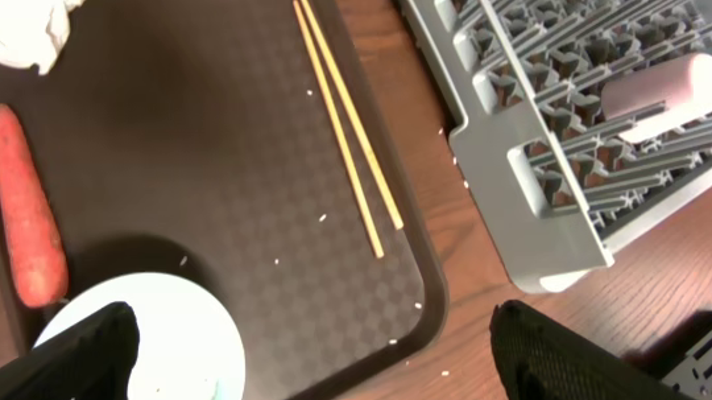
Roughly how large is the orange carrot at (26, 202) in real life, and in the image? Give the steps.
Physical size: about 13.3 cm
Edge pixels: (10, 108), (45, 304)
Size in pixels = sqrt((45 - 10)^2 + (304 - 108)^2) = 199 px
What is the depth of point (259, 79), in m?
0.365
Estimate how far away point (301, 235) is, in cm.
34.4
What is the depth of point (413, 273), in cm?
37.0
